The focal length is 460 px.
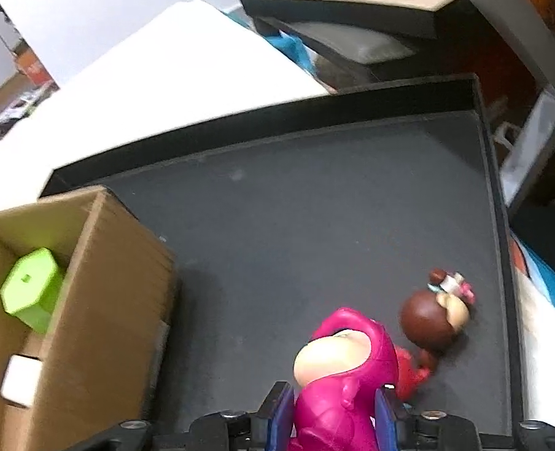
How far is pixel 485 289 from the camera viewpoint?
9.63 inches

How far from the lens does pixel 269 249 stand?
0.32m

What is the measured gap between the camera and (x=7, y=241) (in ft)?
1.09

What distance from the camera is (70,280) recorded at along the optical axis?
9.04 inches

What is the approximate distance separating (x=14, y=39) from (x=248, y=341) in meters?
2.88

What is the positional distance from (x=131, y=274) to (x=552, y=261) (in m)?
0.49

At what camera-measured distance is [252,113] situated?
365 mm

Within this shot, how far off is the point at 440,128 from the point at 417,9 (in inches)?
6.83

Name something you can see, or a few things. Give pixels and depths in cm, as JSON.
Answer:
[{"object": "pink figurine", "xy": [343, 401], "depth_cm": 12.6}, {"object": "black tray", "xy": [322, 222], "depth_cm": 31.5}]

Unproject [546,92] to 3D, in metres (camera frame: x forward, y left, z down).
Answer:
(0.539, -0.363, -0.198)

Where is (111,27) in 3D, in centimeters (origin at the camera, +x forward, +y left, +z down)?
(152.7, 63.3, -74.7)

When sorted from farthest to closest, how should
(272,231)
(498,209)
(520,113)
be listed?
1. (520,113)
2. (272,231)
3. (498,209)

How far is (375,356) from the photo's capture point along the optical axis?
139 mm

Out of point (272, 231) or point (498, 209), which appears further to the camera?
point (272, 231)

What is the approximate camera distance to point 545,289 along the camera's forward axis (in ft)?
0.76

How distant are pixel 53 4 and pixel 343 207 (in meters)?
1.58

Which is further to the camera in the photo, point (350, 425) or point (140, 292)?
point (140, 292)

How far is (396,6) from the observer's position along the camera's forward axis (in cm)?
43.1
